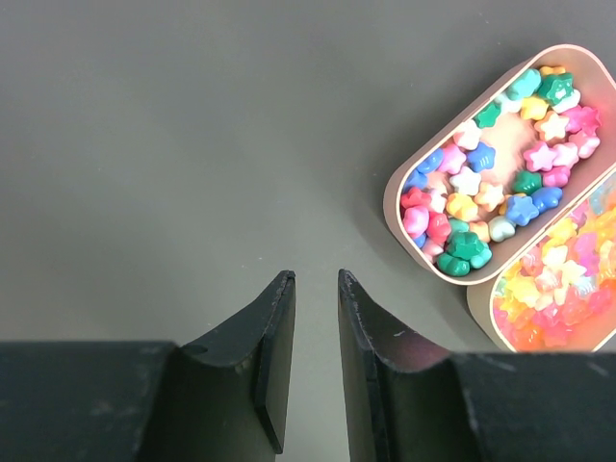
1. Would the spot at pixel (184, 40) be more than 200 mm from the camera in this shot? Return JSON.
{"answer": true}
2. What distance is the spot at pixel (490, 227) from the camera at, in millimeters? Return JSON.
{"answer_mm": 294}
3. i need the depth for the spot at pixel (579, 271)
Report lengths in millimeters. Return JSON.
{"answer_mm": 296}
